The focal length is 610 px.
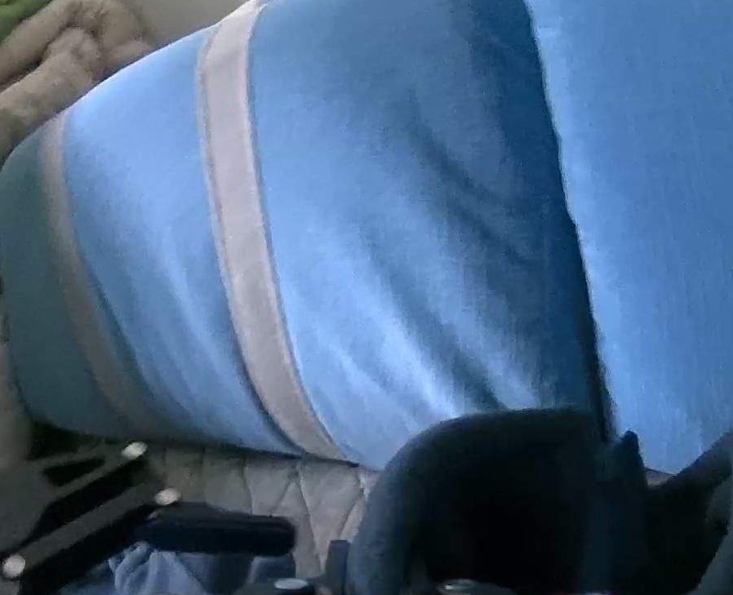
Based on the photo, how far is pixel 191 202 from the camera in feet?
1.28

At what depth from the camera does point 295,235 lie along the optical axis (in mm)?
357

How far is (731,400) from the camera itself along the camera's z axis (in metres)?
0.25

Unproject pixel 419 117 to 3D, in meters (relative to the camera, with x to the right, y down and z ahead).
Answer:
(0.027, -0.096, 0.309)

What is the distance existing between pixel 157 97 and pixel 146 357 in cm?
20.1

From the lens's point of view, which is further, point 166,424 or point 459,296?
point 166,424

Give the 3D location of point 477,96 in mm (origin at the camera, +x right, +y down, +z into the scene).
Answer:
(56, -105, 297)

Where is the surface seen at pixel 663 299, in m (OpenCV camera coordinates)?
(0.141, -0.004, 0.266)

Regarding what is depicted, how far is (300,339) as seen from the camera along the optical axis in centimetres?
37.4

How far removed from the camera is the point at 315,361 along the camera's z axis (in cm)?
37.3

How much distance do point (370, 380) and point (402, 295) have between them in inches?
2.33

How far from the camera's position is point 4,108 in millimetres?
583

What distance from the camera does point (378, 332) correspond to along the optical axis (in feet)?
1.13

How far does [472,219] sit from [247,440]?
253mm

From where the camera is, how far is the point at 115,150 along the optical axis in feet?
1.38

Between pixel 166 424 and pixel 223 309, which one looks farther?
pixel 166 424

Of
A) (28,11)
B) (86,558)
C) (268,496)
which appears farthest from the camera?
(28,11)

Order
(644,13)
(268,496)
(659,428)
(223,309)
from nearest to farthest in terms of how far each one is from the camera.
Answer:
(644,13) → (659,428) → (223,309) → (268,496)

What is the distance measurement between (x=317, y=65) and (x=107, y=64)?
54.5cm

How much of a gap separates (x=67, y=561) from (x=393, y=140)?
0.25m

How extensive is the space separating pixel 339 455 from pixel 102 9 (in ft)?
2.33

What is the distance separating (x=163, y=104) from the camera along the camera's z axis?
0.39 metres
